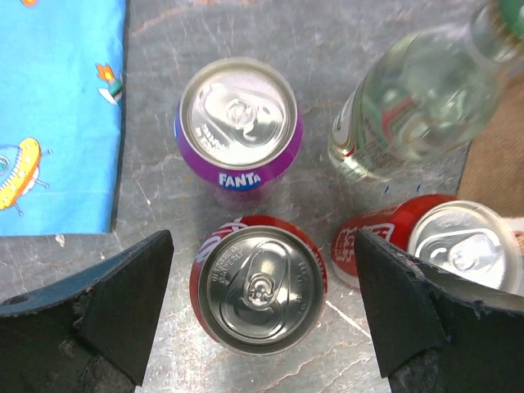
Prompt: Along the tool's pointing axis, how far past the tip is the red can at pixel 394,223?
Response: 0.9 cm

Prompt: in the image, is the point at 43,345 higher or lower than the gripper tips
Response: Lower

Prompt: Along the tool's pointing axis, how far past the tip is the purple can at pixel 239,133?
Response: 3.5 cm

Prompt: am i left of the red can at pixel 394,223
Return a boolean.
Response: True

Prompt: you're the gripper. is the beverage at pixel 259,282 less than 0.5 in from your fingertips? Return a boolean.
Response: False

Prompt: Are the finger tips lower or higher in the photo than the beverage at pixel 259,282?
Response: Higher

